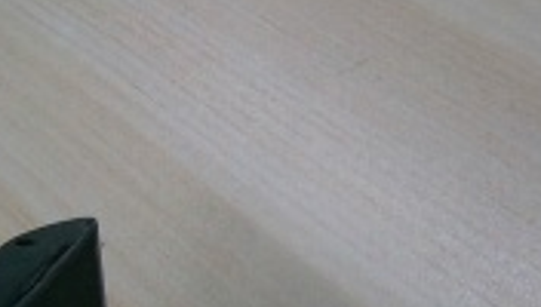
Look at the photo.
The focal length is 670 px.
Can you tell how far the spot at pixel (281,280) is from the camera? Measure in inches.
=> It's roughly 4.6 inches from the lens.
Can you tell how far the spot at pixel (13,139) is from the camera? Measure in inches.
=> It's roughly 5.8 inches from the lens.
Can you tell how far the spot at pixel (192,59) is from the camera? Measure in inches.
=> It's roughly 5.7 inches from the lens.
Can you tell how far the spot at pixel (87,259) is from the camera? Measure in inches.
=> It's roughly 3.5 inches from the lens.
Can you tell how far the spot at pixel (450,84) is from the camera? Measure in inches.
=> It's roughly 5.0 inches from the lens.
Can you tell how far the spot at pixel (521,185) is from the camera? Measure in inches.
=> It's roughly 4.5 inches from the lens.
